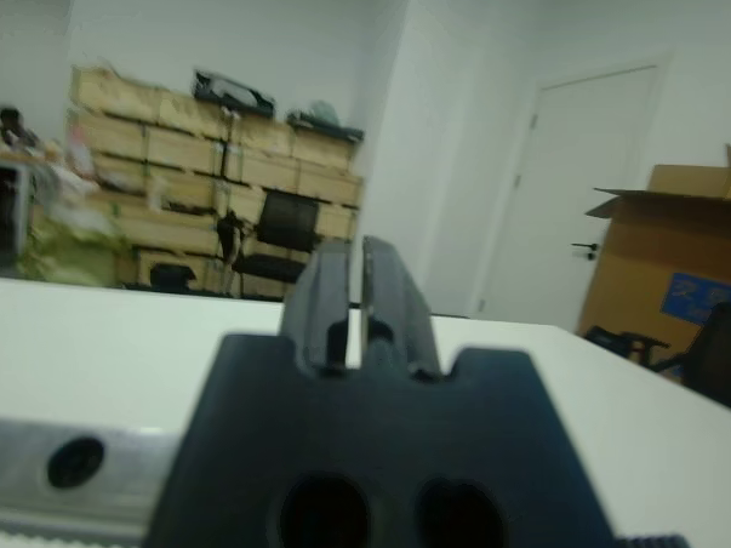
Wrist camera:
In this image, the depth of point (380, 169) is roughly 275.8 centimeters.
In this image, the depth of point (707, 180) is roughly 168.3 centimeters.
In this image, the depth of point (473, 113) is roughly 282.8 centimeters.
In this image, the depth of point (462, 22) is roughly 265.5 centimeters.
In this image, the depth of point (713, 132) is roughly 175.1 centimeters.
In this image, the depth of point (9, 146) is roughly 258.0 centimeters.
